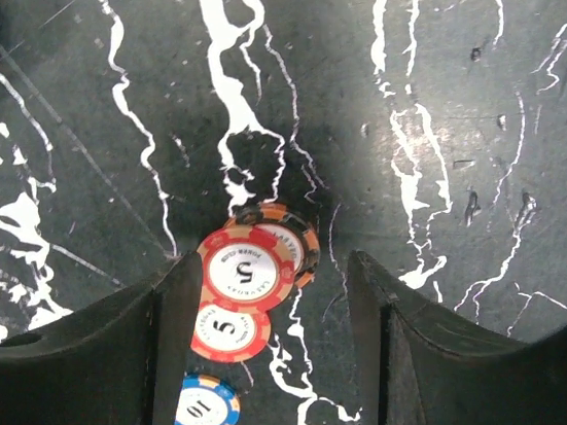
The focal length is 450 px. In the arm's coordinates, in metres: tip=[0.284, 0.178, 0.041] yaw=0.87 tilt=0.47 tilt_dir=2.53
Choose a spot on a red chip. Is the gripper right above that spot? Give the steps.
Red chip: pixel (250, 271)
Going straight down, the gripper lands at: (275, 235)
Gap right in the picture: about -0.009 m
Gap up in the picture: about -0.016 m
Picture right, in the arm's axes = (cos(yaw), sin(yaw)) = (cos(0.87), sin(0.87)) = (0.645, 0.764)
Picture up, in the arm's axes = (-sin(yaw), cos(yaw)) = (-0.764, 0.645)
Move = gap right * picture right + gap up * picture up = -0.009 * (0.645, 0.764) + (-0.016) * (-0.764, 0.645) = (0.006, -0.017) m
Target = tip + move = (0.284, 0.178) + (0.006, -0.017) = (0.290, 0.161) m
Distance to move = sqrt(0.006^2 + (-0.017)^2) = 0.018 m
Lined up (within 0.02 m)? 0.018 < 0.02, so yes
